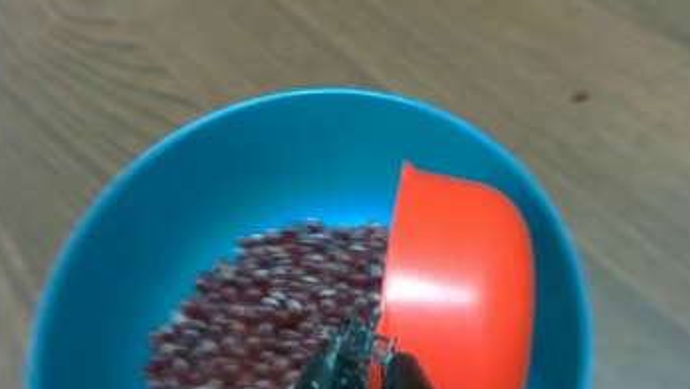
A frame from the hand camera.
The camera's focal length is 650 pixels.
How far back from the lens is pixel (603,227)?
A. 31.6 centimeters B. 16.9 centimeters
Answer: A
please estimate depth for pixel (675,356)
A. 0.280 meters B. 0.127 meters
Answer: A
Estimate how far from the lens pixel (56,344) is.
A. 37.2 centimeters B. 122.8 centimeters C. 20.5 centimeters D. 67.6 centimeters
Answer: C
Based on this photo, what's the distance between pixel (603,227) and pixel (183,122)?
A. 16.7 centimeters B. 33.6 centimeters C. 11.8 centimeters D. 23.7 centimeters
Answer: D
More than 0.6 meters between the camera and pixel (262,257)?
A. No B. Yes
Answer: A
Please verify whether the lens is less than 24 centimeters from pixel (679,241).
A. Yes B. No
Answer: B
